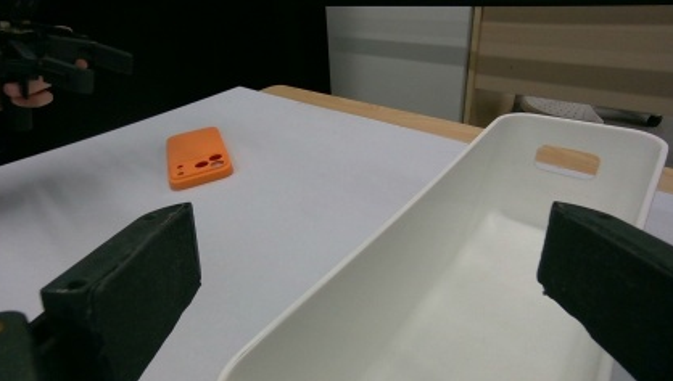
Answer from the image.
the case at (198, 158) distance from viewpoint = 0.444m
depth of pixel (451, 195) = 0.224m
lens-to-pixel (437, 172) distance = 0.383m
real distance pixel (424, 184) to the case at (198, 158) = 0.280m
pixel (437, 172) to pixel (305, 137) straight line = 0.199m
pixel (472, 68) depth = 1.414m
closer to camera (pixel (639, 248) vs pixel (305, 137)) = Pixel (639, 248)
